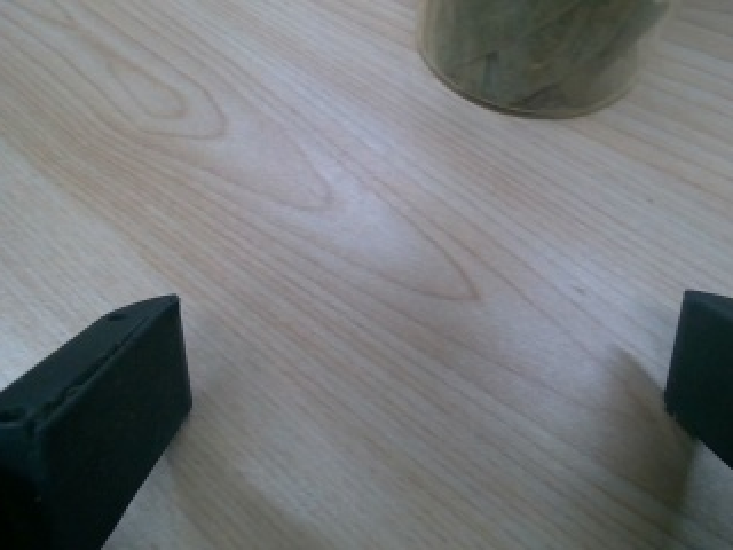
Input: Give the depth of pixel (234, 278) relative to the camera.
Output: 10.9 cm.
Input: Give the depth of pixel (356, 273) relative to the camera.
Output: 10.9 cm.
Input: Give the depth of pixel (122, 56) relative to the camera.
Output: 14.3 cm.
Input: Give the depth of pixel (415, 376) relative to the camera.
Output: 9.8 cm.
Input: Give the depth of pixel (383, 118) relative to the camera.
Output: 12.9 cm.
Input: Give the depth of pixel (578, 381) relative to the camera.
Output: 9.6 cm.
